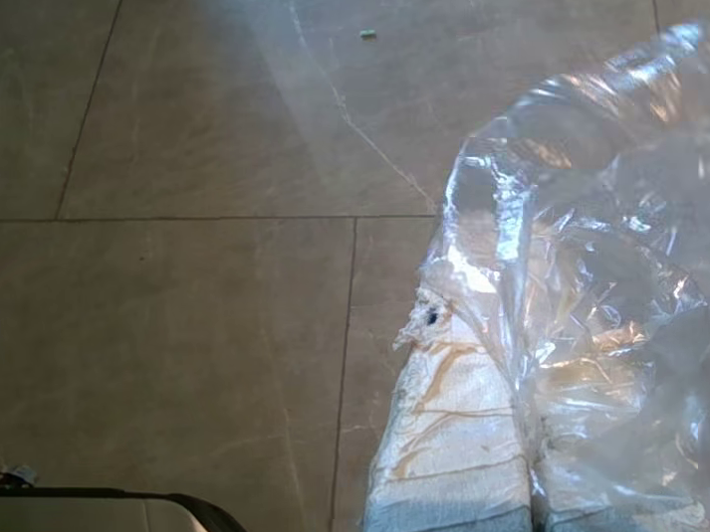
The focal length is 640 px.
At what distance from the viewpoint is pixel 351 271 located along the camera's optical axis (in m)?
0.784

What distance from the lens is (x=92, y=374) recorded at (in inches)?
31.34

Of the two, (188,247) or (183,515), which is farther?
(188,247)

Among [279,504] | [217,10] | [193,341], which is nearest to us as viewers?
[279,504]

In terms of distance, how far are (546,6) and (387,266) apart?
46.2 centimetres

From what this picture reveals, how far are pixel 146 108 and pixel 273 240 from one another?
11.59 inches

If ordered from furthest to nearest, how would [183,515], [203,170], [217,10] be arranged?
1. [217,10]
2. [203,170]
3. [183,515]

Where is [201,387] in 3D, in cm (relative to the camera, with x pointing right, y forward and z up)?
(-17.3, 76.2, -14.1)

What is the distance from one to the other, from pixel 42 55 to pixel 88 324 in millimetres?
458

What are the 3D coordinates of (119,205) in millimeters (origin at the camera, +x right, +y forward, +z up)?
(-304, 888, 79)

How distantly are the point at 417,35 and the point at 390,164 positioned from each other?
8.65 inches

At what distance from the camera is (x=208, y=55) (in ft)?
3.179

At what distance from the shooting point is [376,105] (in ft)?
2.881

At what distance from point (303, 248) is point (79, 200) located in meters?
0.320

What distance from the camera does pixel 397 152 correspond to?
2.764ft

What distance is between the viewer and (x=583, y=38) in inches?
33.97

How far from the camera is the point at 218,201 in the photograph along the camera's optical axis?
86.1 centimetres

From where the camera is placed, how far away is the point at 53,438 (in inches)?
30.42

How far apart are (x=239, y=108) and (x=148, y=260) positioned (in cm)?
24.4

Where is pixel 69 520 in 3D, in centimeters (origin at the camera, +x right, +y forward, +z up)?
(-19.6, 46.8, -17.7)

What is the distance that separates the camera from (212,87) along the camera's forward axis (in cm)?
94.3

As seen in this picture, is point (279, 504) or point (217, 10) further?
point (217, 10)

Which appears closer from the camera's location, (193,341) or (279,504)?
(279,504)
